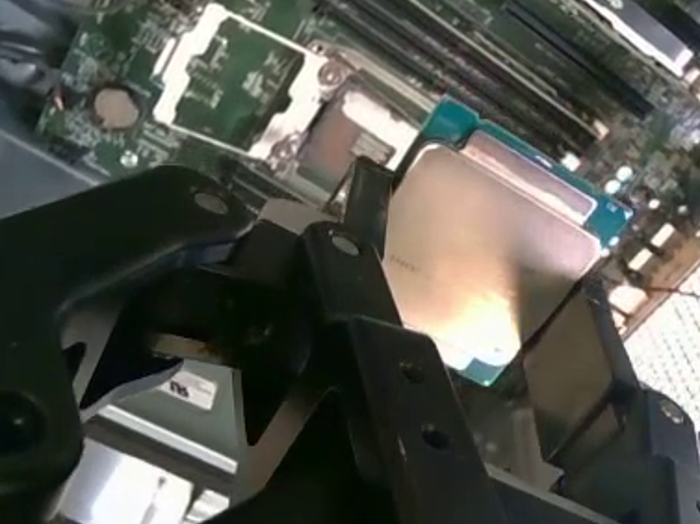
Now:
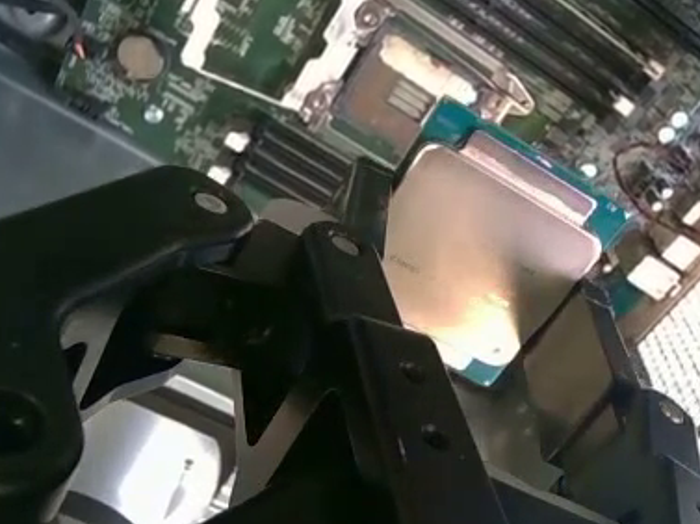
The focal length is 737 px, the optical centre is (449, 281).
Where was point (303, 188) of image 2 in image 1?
hidden
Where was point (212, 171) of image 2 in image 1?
hidden
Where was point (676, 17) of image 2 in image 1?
[621, 80]
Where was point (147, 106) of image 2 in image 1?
[123, 152]
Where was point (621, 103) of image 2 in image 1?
[567, 158]
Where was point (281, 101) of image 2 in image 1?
[248, 151]
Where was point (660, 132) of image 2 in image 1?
[607, 184]
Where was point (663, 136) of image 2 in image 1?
[610, 188]
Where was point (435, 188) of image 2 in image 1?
moved
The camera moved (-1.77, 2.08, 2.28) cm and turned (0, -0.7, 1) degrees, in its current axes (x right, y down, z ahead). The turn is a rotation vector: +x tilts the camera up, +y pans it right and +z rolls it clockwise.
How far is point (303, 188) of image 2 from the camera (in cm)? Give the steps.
In image 1: hidden, so can't triangulate
Depth by eye: about 37.1 cm
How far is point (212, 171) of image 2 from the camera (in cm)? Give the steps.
In image 1: hidden, so can't triangulate
Depth by eye: about 34.9 cm
